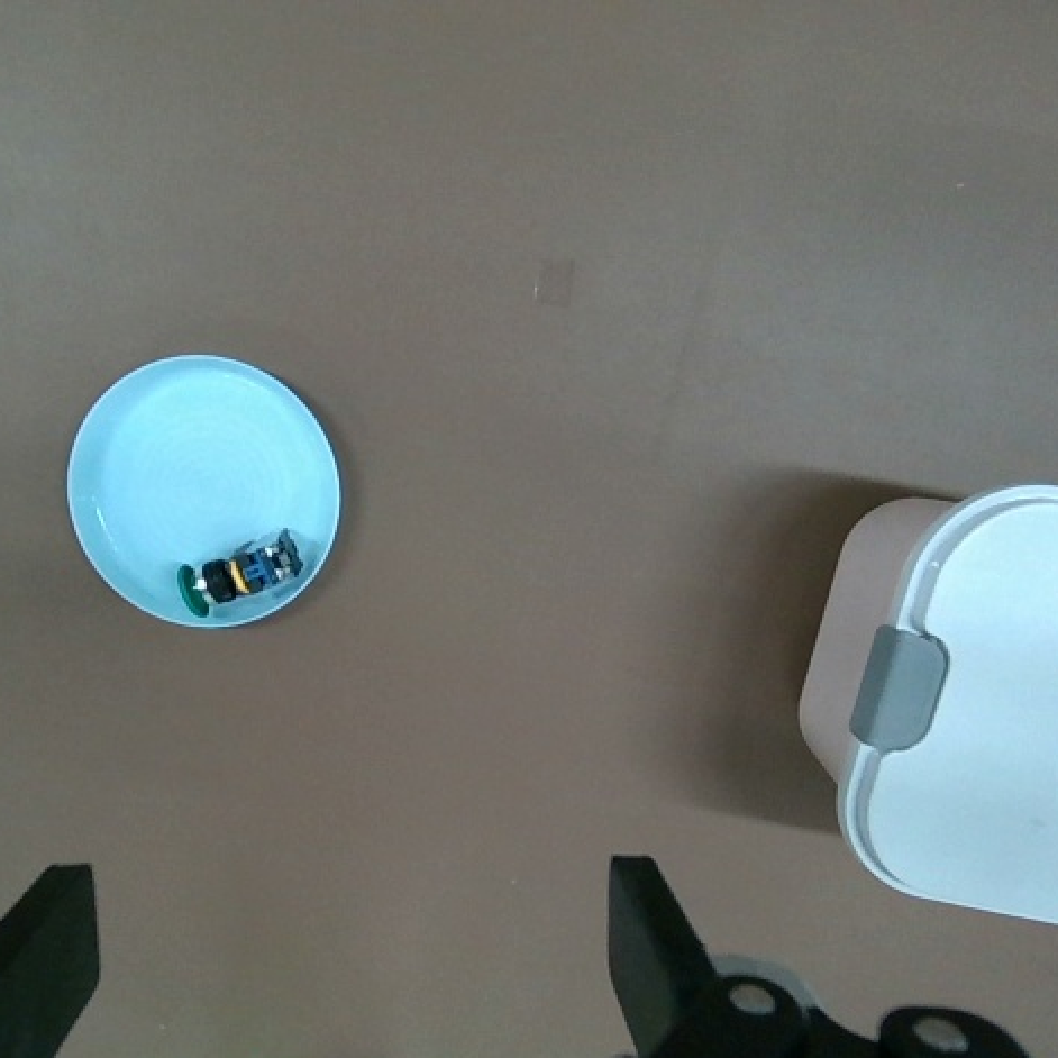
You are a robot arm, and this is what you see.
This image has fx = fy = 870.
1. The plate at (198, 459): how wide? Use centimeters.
18.6 cm
